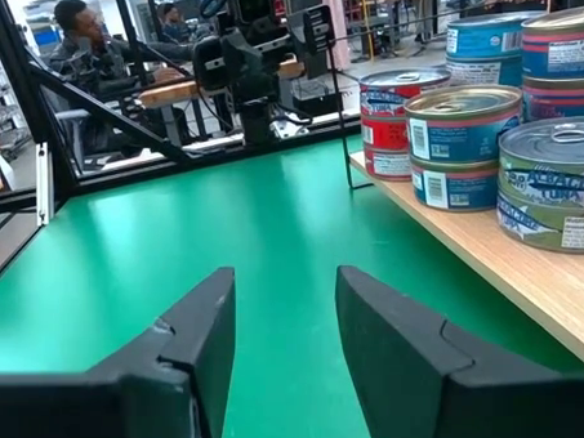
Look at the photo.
Q: Say how much deeper the spot at pixel [114, 175] sits than the spot at pixel [508, 126]. (Unit: inches)
A: Something like 18.2 in.
Q: Can you tell how far the spot at pixel [525, 85] is from the camera, in inches?
A: It's roughly 15.2 in from the lens.
Q: Find the distance between the spot at pixel [556, 52] and the camera. (Unit: inches)
A: Around 13.6 in.
Q: which is deeper the spot at pixel [252, 126] or the spot at pixel [578, 282]
A: That would be the spot at pixel [252, 126].
Q: What distance separates the spot at pixel [9, 38] from the camera, in inches?
A: Depth: 26.2 in.
Q: Could you work out the distance between the spot at pixel [556, 52] and the spot at pixel [525, 85], in inches?
A: I'd say 1.6 in.
